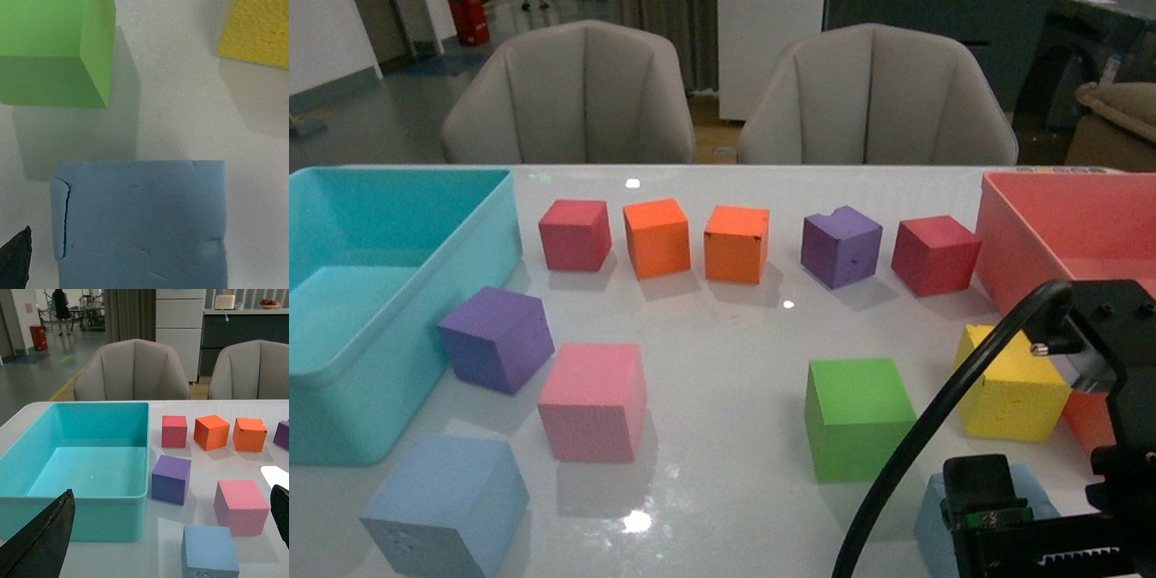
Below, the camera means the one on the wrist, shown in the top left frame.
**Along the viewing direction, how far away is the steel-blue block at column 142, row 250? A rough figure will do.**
about 104 millimetres

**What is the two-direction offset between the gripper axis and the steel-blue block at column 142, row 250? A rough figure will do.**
1 millimetre to the left, then 7 millimetres down

